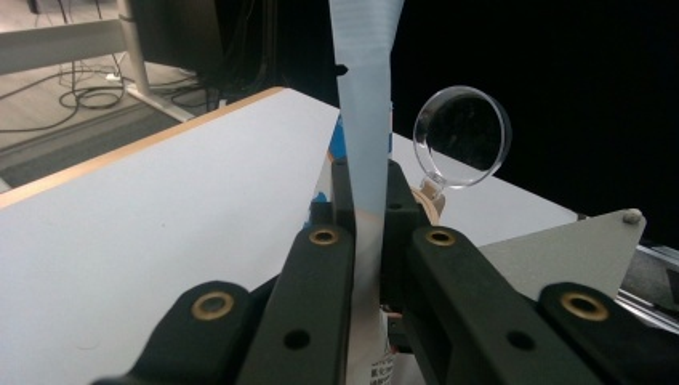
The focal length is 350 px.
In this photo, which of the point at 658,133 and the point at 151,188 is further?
the point at 658,133

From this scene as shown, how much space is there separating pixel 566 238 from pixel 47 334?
34.1 cm

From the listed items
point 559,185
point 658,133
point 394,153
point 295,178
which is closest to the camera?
point 295,178

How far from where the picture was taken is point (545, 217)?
452 millimetres

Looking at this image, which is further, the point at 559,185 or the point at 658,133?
the point at 559,185

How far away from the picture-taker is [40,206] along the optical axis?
34.7 centimetres

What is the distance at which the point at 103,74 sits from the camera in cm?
191.9

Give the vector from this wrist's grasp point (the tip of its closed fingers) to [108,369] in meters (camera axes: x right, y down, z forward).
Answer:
(-0.168, 0.130, 0.136)

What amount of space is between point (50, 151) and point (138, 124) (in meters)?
0.36

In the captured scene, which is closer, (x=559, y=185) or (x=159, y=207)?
(x=159, y=207)

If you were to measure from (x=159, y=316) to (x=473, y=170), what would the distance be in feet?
0.91

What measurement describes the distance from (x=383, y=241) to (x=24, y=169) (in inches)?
65.97

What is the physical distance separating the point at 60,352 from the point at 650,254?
1.86 meters

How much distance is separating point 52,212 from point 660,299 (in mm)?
1790

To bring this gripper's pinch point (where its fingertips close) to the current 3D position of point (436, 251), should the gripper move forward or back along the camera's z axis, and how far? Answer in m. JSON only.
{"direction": "back", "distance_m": 0.036}

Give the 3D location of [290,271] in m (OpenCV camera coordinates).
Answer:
(-0.009, 0.015, 0.066)

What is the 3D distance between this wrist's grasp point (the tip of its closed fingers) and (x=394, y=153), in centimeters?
42.4

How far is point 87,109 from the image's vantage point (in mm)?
1645

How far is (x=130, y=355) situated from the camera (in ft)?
0.83

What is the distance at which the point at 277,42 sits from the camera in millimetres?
1498

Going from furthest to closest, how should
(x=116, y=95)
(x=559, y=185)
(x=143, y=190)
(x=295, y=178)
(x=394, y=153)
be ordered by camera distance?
1. (x=116, y=95)
2. (x=559, y=185)
3. (x=394, y=153)
4. (x=295, y=178)
5. (x=143, y=190)

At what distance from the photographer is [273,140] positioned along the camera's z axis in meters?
0.50

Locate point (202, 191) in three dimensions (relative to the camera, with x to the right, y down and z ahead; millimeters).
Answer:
(-156, -1, 397)

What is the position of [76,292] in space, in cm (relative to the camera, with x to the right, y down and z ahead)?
(-21.7, 8.2, 28.4)

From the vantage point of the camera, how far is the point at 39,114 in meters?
1.55

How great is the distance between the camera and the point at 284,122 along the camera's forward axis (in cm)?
54.3

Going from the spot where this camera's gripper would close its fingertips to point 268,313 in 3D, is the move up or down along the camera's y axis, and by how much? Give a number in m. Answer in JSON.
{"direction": "down", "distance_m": 0.024}
